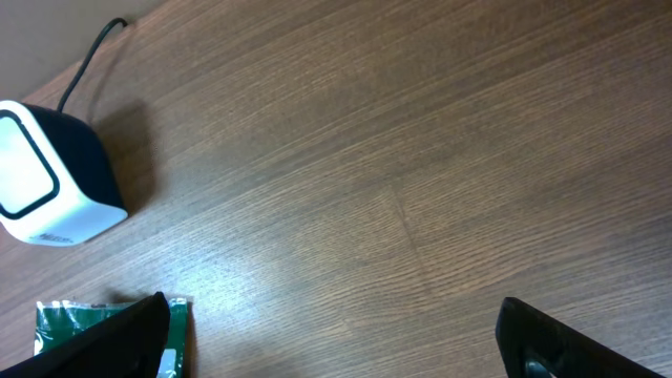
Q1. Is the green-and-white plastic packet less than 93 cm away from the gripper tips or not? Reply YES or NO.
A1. YES

